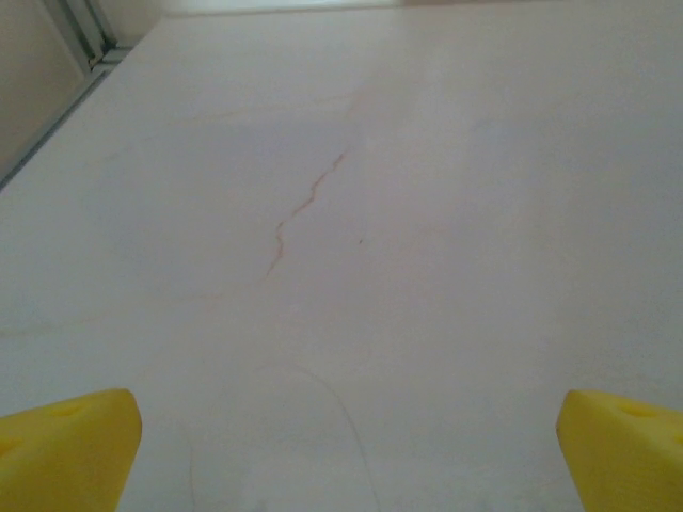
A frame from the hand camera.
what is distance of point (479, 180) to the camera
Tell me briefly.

22.3 cm, roughly.

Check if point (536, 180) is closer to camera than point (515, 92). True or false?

True

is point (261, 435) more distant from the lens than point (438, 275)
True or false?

False

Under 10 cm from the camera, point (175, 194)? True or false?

False

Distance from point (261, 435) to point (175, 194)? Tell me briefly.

roughly 14.8 cm

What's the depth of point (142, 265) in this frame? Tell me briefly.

20.4 cm or so.

